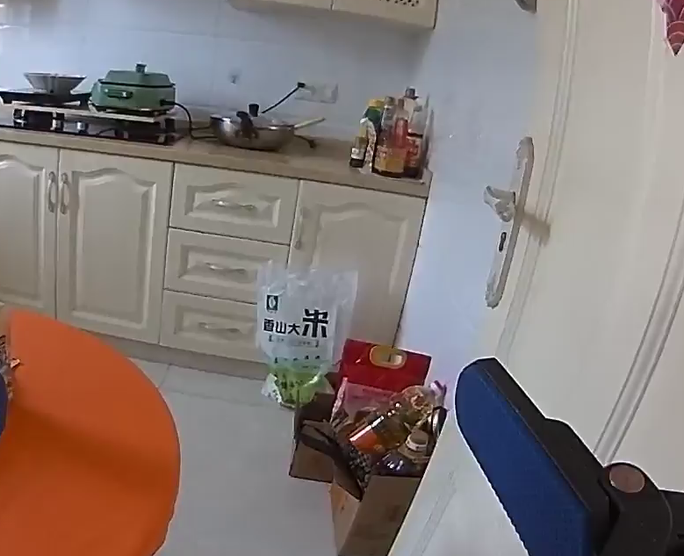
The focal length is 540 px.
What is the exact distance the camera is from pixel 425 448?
126.3cm

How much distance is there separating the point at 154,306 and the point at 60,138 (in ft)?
2.323

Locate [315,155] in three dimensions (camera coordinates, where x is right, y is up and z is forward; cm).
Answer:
(-9.4, 46.0, 199.6)

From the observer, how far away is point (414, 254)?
1.868 meters

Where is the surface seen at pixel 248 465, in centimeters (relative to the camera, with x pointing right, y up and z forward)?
(-26.2, -57.8, 157.5)

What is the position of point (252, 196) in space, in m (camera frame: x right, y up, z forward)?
(-0.298, 0.273, 1.776)

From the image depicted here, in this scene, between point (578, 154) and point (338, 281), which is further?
point (338, 281)

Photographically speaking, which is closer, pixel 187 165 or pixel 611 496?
pixel 611 496

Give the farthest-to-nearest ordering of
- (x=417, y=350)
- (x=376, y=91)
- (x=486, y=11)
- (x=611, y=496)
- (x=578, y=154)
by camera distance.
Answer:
(x=376, y=91) > (x=417, y=350) > (x=486, y=11) > (x=578, y=154) > (x=611, y=496)

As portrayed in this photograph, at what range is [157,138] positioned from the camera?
187.8 cm

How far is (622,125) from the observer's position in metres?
0.514

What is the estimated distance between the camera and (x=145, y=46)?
211.2cm

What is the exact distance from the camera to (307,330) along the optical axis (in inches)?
71.83

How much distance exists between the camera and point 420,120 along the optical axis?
185.5 cm

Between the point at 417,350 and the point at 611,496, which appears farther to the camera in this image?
the point at 417,350

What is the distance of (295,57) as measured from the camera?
217.9 cm

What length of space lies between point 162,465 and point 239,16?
2.101 meters

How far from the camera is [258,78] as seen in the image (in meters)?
2.198

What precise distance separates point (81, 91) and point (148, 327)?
3.596 feet

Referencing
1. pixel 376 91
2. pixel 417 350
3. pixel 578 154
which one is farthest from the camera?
pixel 376 91

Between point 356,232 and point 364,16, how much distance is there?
820 millimetres

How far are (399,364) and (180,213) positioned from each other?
35.16 inches

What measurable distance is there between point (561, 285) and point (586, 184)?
0.406 feet
